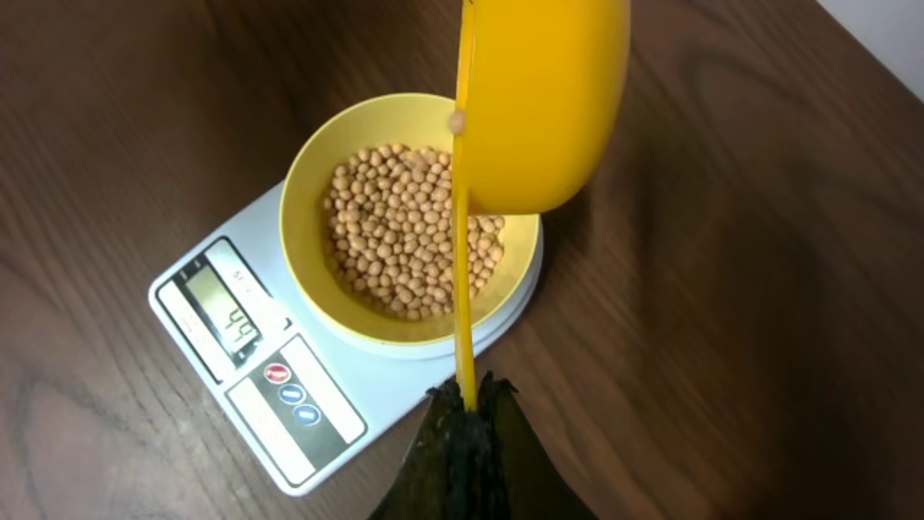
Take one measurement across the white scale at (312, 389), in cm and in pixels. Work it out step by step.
Physical size ≈ 15.2 cm
Opposite edges: (216, 229), (382, 434)
Size in the image = √((382 − 216)² + (434 − 229)²) = 264 px
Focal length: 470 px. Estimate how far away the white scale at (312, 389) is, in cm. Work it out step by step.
Depth = focal length × physical size ÷ size in the image = 470 × 15.2 ÷ 264 = 27.1 cm
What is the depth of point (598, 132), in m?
0.099
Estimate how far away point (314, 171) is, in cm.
22.8
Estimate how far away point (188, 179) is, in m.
0.300
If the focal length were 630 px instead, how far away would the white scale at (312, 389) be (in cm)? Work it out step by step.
Depth = focal length × physical size ÷ size in the image = 630 × 15.2 ÷ 264 = 36.3 cm
